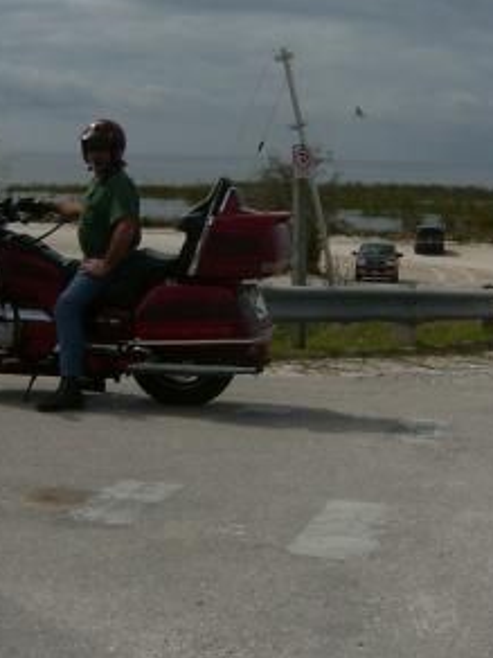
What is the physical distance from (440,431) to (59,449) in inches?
105

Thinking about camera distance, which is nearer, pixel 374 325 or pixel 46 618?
pixel 46 618

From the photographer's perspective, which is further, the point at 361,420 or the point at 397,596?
the point at 361,420

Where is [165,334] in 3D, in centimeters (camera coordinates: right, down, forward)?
(-54, 4, 987)

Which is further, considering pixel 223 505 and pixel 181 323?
pixel 181 323

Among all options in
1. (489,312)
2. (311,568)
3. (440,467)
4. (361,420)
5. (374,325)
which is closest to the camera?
(311,568)

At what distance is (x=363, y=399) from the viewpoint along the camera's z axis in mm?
11171

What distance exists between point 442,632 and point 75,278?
5.11 metres

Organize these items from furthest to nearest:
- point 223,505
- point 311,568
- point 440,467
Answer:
point 440,467, point 223,505, point 311,568

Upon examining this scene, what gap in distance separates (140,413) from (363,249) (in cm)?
4041

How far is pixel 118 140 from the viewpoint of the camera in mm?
9906

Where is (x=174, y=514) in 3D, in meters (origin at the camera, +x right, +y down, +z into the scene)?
(-0.33, 0.86, 6.91)

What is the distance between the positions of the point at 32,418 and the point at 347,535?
3.36 metres

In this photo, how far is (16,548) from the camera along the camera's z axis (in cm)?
616

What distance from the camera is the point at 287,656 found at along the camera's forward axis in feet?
16.2

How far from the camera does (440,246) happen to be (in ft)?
219

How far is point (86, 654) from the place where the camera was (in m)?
4.87

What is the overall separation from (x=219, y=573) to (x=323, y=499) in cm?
158

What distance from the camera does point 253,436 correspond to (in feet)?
30.3

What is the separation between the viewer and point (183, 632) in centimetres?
515

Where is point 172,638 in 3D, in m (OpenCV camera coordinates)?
(-0.25, 1.05, 5.07)

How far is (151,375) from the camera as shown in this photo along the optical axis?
10190 mm

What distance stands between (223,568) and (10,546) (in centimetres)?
92
